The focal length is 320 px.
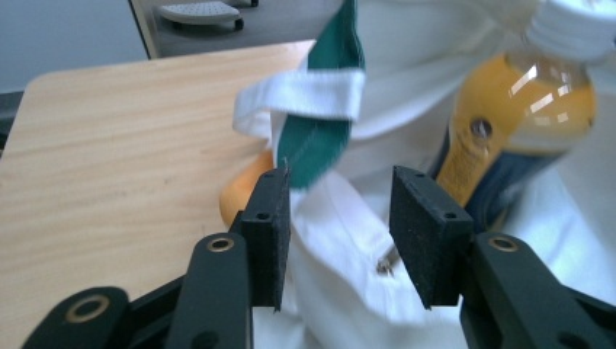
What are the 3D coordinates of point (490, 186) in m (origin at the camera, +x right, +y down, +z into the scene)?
(0.098, 0.007, 0.169)

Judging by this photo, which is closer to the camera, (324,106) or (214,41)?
(324,106)

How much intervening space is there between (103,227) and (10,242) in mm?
59

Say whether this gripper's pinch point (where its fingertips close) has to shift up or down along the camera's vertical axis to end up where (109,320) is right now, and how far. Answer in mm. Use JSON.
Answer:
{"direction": "down", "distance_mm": 17}

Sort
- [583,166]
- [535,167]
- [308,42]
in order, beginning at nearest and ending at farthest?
[535,167] < [583,166] < [308,42]

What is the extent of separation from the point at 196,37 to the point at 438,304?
187.0cm

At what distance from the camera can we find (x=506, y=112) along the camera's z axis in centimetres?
13.9

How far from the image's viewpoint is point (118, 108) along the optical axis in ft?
1.059

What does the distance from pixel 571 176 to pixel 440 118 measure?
99 mm

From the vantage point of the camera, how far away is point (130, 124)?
30.7cm

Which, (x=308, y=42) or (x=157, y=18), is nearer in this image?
(x=308, y=42)

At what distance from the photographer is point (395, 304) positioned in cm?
14.5

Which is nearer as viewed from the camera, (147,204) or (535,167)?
(535,167)

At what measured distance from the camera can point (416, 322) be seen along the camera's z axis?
142 millimetres

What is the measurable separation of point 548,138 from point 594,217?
125mm

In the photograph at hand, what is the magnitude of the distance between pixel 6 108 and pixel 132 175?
4.530 ft

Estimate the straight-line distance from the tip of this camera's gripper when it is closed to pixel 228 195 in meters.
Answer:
0.085

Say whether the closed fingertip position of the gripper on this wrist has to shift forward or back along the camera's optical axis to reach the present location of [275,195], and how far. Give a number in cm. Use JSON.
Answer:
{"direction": "back", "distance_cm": 2.6}

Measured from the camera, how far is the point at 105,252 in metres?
0.218

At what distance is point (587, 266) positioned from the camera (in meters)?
0.195

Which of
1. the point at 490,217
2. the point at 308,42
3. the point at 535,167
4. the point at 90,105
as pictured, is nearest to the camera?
the point at 535,167

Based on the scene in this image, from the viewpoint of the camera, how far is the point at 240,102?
23.2 cm

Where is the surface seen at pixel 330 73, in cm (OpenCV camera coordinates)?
(1.2, -5.4, 16.7)

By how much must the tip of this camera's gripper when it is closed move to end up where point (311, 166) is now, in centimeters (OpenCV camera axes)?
(-0.8, -1.2, 5.7)

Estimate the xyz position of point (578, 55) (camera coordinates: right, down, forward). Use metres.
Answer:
(0.107, -0.047, 0.124)

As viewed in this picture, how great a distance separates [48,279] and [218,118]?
188mm

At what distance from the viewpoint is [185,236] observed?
23.0 cm
